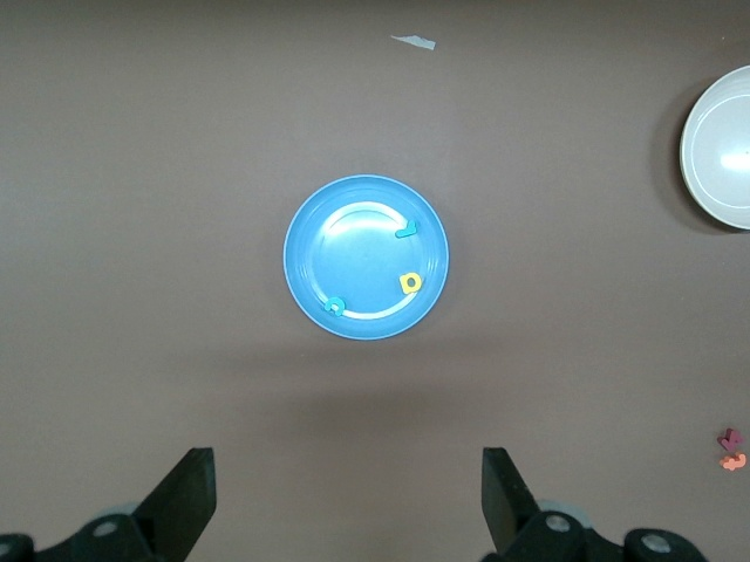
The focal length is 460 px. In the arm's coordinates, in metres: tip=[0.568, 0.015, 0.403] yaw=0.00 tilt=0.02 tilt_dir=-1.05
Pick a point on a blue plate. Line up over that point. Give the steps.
Blue plate: at (352, 252)
Spot straight below the gripper: (367, 301)
Gap right in the image ≈ -0.017 m
Gap up in the image ≈ 0.061 m
Image right, in the arm's axes = (cos(yaw), sin(yaw)) = (cos(0.00), sin(0.00)) = (1.000, 0.000)
Image up, in the arm's axes = (-sin(yaw), cos(yaw)) = (0.000, 1.000)
Move = gap right · image right + gap up · image up = -0.017 · (1.000, 0.000) + 0.061 · (0.000, 1.000) = (-0.017, 0.061) m
Goal = tip + move = (0.568, 0.015) + (-0.017, 0.061) = (0.551, 0.076) m
Length of the move = √((-0.017)² + 0.061²) = 0.063 m
Already lined up (within 0.02 m)? 0.063 ≥ 0.02, so no
